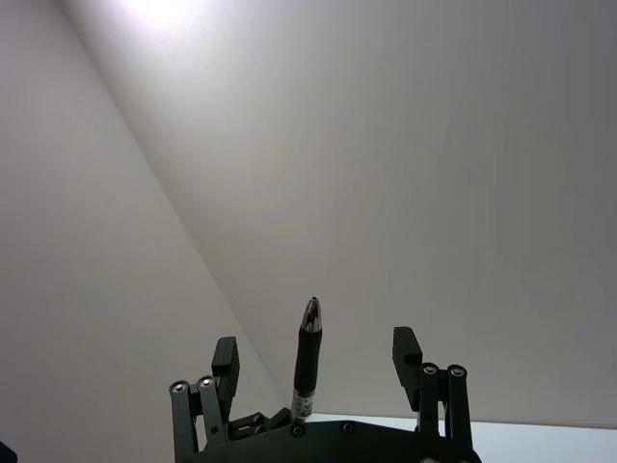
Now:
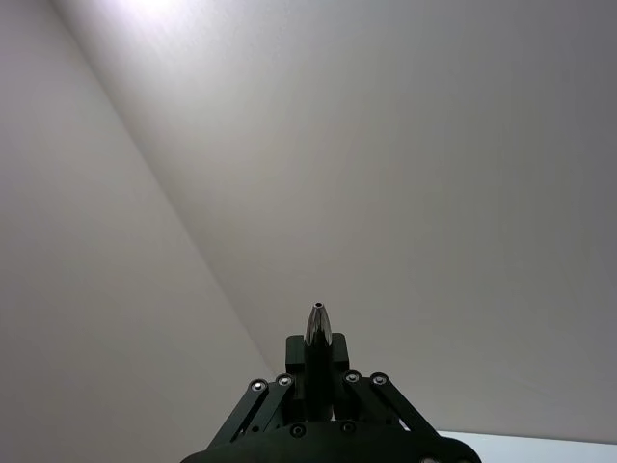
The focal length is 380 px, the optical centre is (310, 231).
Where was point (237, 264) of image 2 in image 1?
[231, 256]
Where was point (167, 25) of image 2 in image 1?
[171, 29]
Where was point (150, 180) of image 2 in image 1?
[150, 175]
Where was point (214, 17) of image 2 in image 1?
[217, 24]
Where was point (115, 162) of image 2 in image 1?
[116, 156]
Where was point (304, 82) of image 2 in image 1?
[299, 88]
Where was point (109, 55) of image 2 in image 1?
[113, 54]
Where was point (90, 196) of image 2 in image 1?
[93, 188]
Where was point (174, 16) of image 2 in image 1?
[179, 21]
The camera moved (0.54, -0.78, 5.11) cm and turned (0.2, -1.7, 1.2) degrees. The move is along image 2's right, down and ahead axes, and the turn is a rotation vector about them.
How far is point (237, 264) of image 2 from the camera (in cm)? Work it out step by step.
Match in image 1: (231, 256)
Lens distortion: small
With the camera's turn undone = (231, 256) rotated by (-0.2, 1.7, -1.2) degrees = (243, 259)
Parallax in x = 243 - 237 = 6 px, too small to triangulate
Estimated depth ≈ 86.1 cm
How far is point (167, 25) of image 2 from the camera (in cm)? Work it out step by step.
Match in image 1: (171, 29)
Lens distortion: small
With the camera's turn undone = (171, 29) rotated by (-0.2, 1.7, -1.2) degrees = (180, 36)
Parallax in x = 180 - 167 = 13 px
Pixels from centre = 180 - 310 = -130 px
Depth = (focal length × move right - pixels from centre × move ahead) / parallax = (380 × 0.54 - (-130) × 5.11) / 13 = (205.2 - (-664.3)) / 13 = 869.5 / 13 = 66.9 cm
